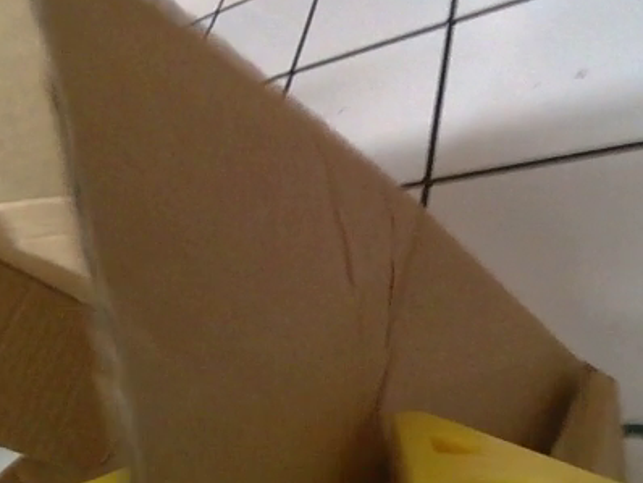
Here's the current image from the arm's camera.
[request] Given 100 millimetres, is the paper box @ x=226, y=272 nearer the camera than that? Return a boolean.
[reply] True
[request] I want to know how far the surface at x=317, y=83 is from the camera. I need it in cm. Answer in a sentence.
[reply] The estimated depth of the surface at x=317, y=83 from the camera is 35.0 centimetres.
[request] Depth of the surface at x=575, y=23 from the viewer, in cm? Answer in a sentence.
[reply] The z-distance from the camera to the surface at x=575, y=23 is 26.9 centimetres.
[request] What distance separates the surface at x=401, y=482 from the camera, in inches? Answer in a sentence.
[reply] The range from the camera to the surface at x=401, y=482 is 3.0 inches.
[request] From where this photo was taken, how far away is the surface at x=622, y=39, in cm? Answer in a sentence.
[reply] In this image, the depth of the surface at x=622, y=39 is roughly 25.0 centimetres.
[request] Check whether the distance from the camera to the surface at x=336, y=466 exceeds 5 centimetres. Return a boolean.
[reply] True
